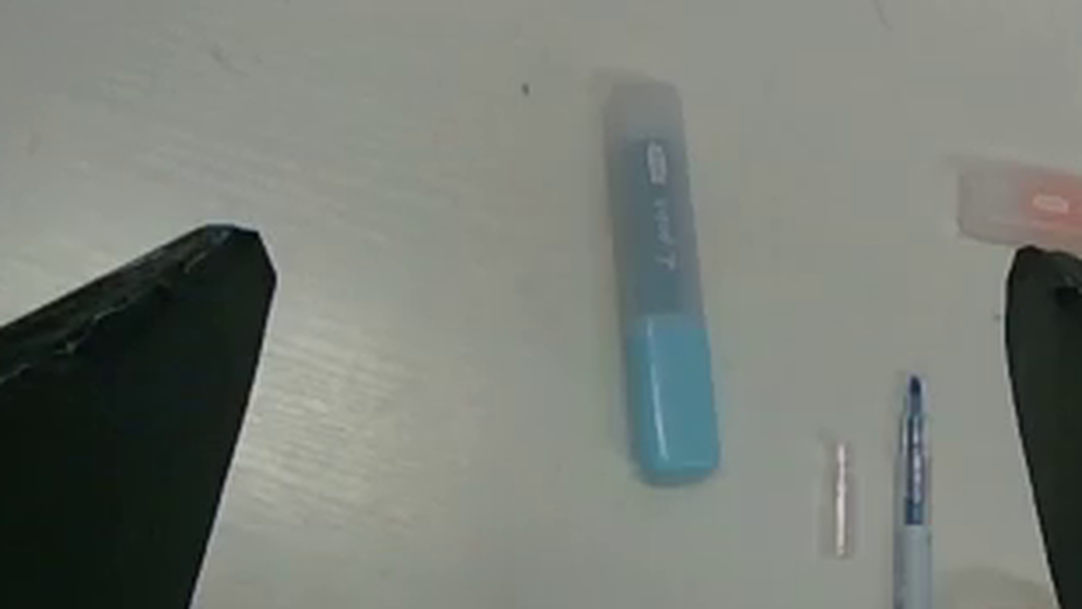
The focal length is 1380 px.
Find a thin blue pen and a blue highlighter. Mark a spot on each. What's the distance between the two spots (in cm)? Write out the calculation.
Thin blue pen: pixel (912, 544), depth ≈ 40.7 cm
Blue highlighter: pixel (649, 166), depth ≈ 41.0 cm
Offset in the image plane ≈ 13.7 cm
Depth offset = 41.0 - 40.7 = 0.3 cm
Straight-line distance = sqrt(offset in the image plane^2 + depth offset^2) = sqrt(13.7^2 + 0.3^2) = 13.7 cm
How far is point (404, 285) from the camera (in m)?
0.39
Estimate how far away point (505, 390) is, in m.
0.39
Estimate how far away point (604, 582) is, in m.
0.38
